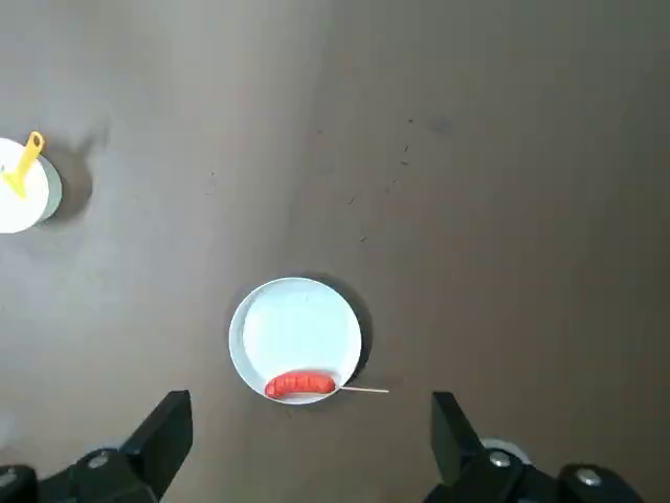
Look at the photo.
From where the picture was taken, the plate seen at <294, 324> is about 57 cm away.
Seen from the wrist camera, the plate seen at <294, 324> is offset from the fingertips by 5 cm to the left.
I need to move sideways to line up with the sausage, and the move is 5 cm to the left.
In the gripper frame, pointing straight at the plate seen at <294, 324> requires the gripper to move down.
